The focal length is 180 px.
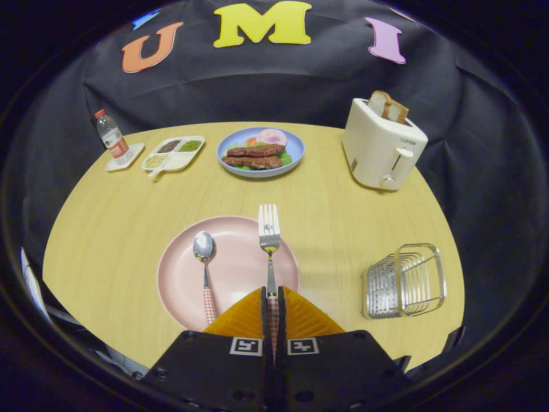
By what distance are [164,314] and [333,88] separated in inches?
32.12

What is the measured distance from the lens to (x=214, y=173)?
1.259ft

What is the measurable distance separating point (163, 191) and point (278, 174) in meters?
0.254

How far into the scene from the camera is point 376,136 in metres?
0.270

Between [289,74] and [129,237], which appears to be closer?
[129,237]

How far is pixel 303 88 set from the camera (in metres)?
0.510

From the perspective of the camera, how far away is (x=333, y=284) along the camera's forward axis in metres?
0.234

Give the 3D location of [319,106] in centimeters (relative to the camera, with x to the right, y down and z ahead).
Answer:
(16.3, -42.2, 56.7)

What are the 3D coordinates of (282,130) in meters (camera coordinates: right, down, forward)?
(0.020, -0.234, 0.457)

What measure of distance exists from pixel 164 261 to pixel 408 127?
0.491 m

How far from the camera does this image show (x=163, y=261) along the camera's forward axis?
21.8cm

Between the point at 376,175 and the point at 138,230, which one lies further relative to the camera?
the point at 376,175

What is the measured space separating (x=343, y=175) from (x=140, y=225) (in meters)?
0.446

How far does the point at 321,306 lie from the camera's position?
8.26 inches

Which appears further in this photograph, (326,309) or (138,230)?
(138,230)

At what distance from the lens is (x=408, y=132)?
24.0 cm

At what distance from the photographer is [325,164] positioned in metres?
0.417

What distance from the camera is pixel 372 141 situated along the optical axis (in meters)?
0.285

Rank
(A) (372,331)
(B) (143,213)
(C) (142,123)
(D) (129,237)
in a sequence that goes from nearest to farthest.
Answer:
(A) (372,331) < (D) (129,237) < (B) (143,213) < (C) (142,123)

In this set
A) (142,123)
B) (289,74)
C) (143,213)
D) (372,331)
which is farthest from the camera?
(142,123)

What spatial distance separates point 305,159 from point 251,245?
10.82 inches

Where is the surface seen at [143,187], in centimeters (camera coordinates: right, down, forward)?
(-30.6, -5.2, 35.0)

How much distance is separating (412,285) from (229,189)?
1.291 ft
